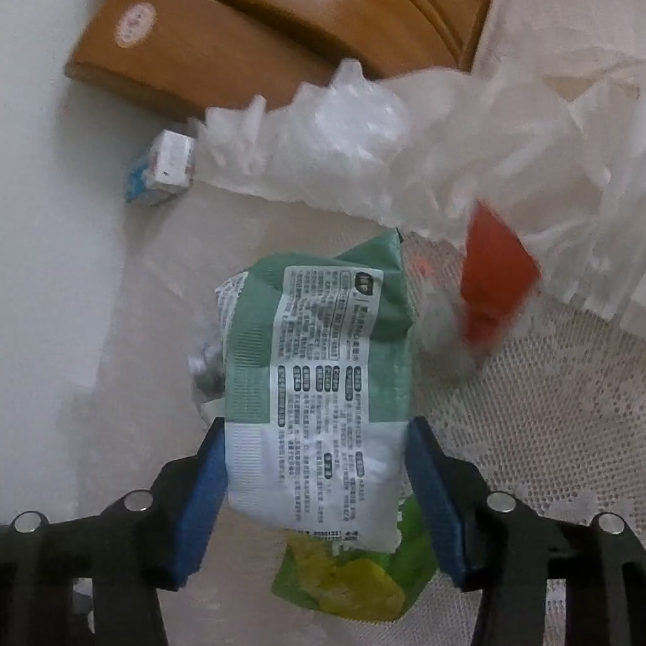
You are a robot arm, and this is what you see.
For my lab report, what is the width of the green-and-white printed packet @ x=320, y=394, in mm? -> roughly 55 mm
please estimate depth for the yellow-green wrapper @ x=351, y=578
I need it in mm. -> 128 mm from the camera.
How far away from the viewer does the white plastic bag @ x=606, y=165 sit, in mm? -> Its depth is about 105 mm.
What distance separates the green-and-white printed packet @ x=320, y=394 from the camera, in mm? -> It's about 111 mm away.
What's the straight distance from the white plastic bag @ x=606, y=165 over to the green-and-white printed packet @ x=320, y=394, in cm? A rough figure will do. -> Estimated: 13 cm.
